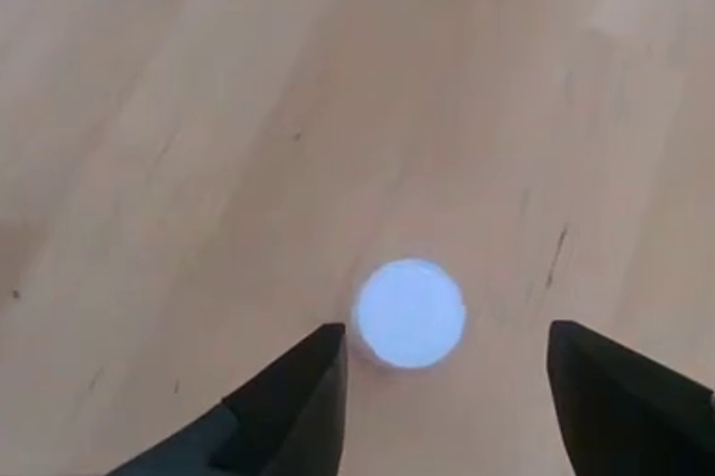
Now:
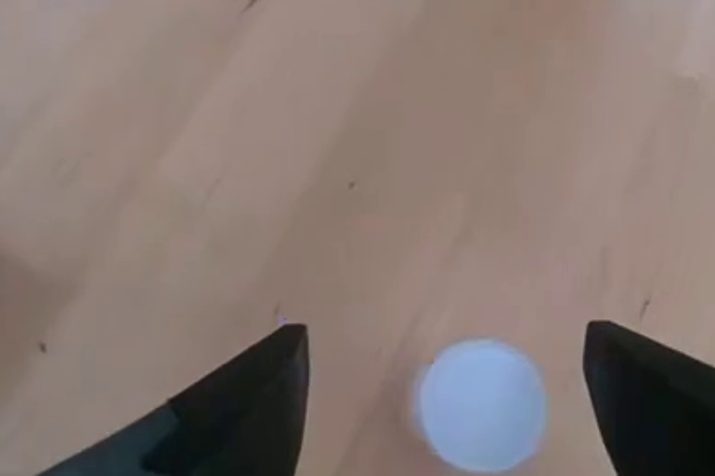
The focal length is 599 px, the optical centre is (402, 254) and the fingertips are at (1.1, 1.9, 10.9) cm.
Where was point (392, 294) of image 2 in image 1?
[338, 229]
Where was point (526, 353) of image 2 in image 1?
[449, 270]
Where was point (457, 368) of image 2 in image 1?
[390, 282]
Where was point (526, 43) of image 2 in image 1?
[456, 2]
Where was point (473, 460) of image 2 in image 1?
[403, 358]
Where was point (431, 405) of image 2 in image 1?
[367, 310]
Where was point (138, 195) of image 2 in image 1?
[96, 151]
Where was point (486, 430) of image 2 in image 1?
[414, 335]
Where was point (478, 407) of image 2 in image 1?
[409, 315]
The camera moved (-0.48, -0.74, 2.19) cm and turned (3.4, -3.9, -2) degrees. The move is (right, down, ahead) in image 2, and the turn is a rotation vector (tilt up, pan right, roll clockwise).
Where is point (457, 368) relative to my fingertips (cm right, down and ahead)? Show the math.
In image 1: (390, 282)
Lens distortion: small
With the camera's turn undone = (390, 282) rotated by (-3.4, 3.9, 2) degrees = (429, 318)
Shift in y = 318 - 368 = -50 px
Pixels from centre = 318 - 254 = 64 px
Depth = (focal length * move down - pixels from centre * move ahead) / shift = (599 * (-0.74) - 64 * 2.19) / (-50) = (-443.26 - 140.16) / (-50) = -583.42 / (-50) = 11.7 cm
Right of the camera = (x - centre x) * depth / focal length = (457 - 402) * 11.7 / 599 = 1.1 cm
Down from the camera = (y - centre y) * depth / focal length = (368 - 254) * 11.7 / 599 = 2.2 cm
Offset = (right, down, depth) - fingertips = (1.1, 2.2, 11.7) - (1.1, 1.9, 10.9) = (0.0, 0.3, 0.8) cm
Between the fingers? maybe
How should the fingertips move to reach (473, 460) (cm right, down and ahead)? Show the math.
In image 1: (403, 358)
Lens distortion: small
With the camera's turn undone = (403, 358) rotated by (-3.4, 3.9, 2) degrees = (440, 396)
Shift in y = 396 - 460 = -64 px
Pixels from centre = 396 - 254 = 142 px
Depth = (focal length * move down - pixels from centre * move ahead) / shift = (599 * (-0.74) - 142 * 2.19) / (-64) = (-443.26 - 310.98) / (-64) = -754.24 / (-64) = 11.8 cm
Right of the camera = (x - centre x) * depth / focal length = (473 - 402) * 11.8 / 599 = 1.4 cm
Down from the camera = (y - centre y) * depth / focal length = (460 - 254) * 11.8 / 599 = 4.1 cm
Offset = (right, down, depth) - fingertips = (1.4, 4.1, 11.8) - (1.1, 1.9, 10.9) = (0.3, 2.2, 0.9) cm
Between the fingers? no
